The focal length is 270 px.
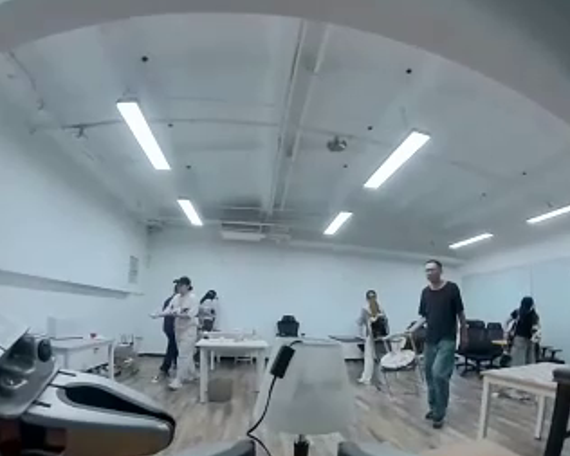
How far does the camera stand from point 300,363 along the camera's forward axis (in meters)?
0.444

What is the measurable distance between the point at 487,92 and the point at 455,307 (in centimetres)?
237.7

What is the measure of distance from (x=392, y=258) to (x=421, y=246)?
772mm

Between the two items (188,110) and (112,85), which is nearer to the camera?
(112,85)

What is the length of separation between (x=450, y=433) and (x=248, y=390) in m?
2.658

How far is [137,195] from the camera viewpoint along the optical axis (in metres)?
4.822

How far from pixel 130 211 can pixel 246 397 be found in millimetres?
4137

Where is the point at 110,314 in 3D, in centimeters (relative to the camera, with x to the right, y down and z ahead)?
(-319.8, 140.5, 433.0)

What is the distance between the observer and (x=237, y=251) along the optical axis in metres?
5.738

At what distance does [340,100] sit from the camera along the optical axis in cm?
298.4

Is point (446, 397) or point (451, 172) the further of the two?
point (451, 172)

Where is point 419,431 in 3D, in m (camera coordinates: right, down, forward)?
(1.362, 1.967, 2.004)

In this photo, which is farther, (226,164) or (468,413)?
(226,164)

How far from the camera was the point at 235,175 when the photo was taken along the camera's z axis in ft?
14.807

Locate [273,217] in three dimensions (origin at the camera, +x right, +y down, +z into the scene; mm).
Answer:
(-241, -227, 5677)

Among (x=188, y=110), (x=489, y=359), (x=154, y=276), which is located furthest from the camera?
(x=154, y=276)

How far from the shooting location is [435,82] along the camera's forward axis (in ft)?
8.393

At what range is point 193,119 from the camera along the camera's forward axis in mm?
3065

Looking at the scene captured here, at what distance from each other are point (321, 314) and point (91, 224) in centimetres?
446.0

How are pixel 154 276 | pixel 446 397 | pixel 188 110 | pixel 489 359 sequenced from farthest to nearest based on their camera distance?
pixel 154 276
pixel 489 359
pixel 188 110
pixel 446 397

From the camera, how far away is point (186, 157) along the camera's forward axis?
396.3cm

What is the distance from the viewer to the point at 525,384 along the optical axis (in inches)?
45.90

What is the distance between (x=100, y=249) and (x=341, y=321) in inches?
184.70
